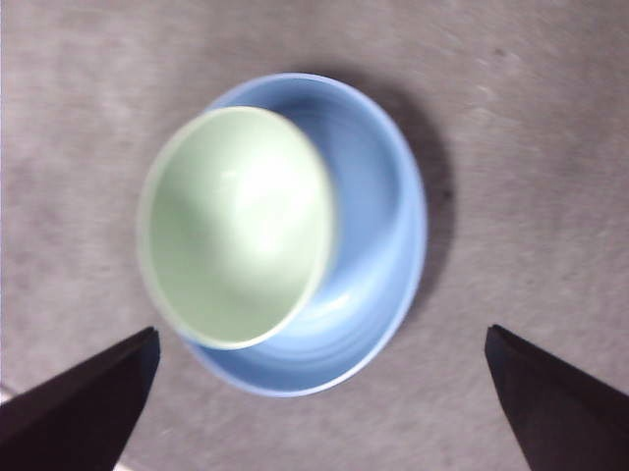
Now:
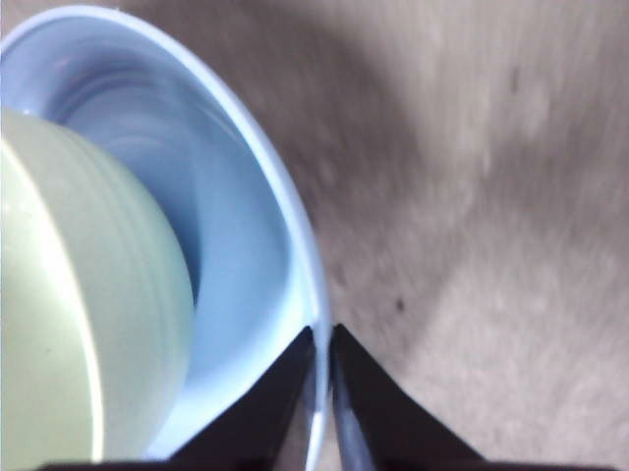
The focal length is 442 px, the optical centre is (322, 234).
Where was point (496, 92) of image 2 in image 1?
[491, 58]
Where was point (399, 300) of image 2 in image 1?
[446, 191]
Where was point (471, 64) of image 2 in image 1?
[476, 46]
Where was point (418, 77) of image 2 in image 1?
[447, 58]
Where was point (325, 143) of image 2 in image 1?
[397, 104]
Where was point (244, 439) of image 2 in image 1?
on the gripper
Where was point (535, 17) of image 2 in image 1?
[506, 18]
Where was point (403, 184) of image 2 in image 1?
[445, 118]
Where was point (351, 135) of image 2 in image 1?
[412, 97]
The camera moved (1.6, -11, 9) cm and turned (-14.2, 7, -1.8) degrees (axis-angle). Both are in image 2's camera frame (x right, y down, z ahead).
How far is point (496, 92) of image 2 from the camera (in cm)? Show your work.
Same point in image 1: (491, 58)
Lens distortion: small
With the camera's turn undone = (491, 58) rotated by (14.2, -7, 1.8) degrees = (458, -69)
Shift in y = -69 - 92 = -161 px
Pixels from centre = -69 - 234 = -303 px
Depth = (focal length * move down - pixels from centre * move ahead) / shift = (442 * (-11) - (-303) * 9) / (-161) = (-4862 - (-2727)) / (-161) = -2135 / (-161) = 13.3 cm
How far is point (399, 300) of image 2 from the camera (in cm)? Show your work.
Same point in image 1: (446, 191)
Lens distortion: small
With the camera's turn undone = (446, 191) rotated by (14.2, -7, 1.8) degrees = (397, 81)
Shift in y = 81 - 300 = -219 px
Pixels from centre = 81 - 234 = -153 px
Depth = (focal length * move down - pixels from centre * move ahead) / shift = (442 * (-11) - (-153) * 9) / (-219) = (-4862 - (-1377)) / (-219) = -3485 / (-219) = 15.9 cm
